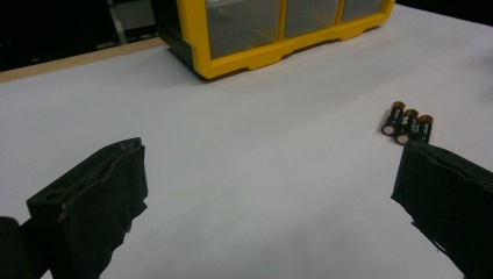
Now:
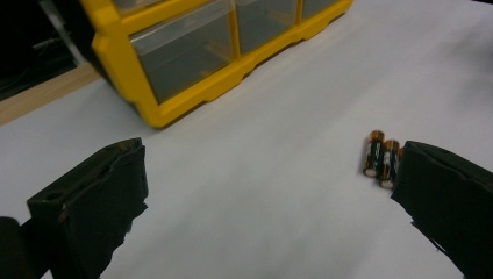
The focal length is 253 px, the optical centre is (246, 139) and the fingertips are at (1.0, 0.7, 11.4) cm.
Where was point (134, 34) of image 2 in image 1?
out of view
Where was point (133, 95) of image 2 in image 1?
[193, 39]
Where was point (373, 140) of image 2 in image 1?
[394, 108]
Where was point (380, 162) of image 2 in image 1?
[399, 122]
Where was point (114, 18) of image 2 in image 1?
out of view
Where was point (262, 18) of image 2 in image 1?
[305, 18]
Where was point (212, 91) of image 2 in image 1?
[254, 60]
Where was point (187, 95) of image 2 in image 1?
[234, 58]
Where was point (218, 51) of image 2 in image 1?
[264, 33]
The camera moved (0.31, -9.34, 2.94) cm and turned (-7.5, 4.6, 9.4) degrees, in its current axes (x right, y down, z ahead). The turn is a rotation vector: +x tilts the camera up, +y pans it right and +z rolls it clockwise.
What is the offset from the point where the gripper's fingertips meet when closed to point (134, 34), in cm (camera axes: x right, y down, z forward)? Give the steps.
Match in image 1: out of view, so can't triangulate
Estimated depth ≈ 20.7 cm
Right of the camera ≈ -9.3 cm
Down from the camera ≈ -8.7 cm
From the fingertips = (right, down, depth) − fingertips = (-9.3, -8.7, 20.7) − (1.0, 0.7, 11.4) = (-10.3, -9.4, 9.3) cm
Between the fingers? no
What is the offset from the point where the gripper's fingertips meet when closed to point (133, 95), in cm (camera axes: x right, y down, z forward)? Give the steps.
Match in image 1: (193, 39)
Lens distortion: small
Without the rotation = (193, 39) rotated by (7.5, -4.6, -9.4) degrees = (147, 8)
Parallax in y = 8 − 95 = -87 px
Pixels from centre = 8 − 139 = -131 px
Depth = (focal length × move down − pixels from centre × move ahead) / parallax = (253 × (-9.34) − (-131) × 2.94) / (-87) = (-2363.02 − (-385.14)) / (-87) = -1977.88 / (-87) = 22.7 cm
Right of the camera = (x − centre x) × depth / focal length = (133 − 246) × 22.7 / 253 = -10.1 cm
Down from the camera = (y − centre y) × depth / focal length = (95 − 139) × 22.7 / 253 = -3.9 cm
From the fingertips = (right, down, depth) − fingertips = (-10.1, -3.9, 22.7) − (1.0, 0.7, 11.4) = (-11.1, -4.6, 11.3) cm
Between the fingers? no
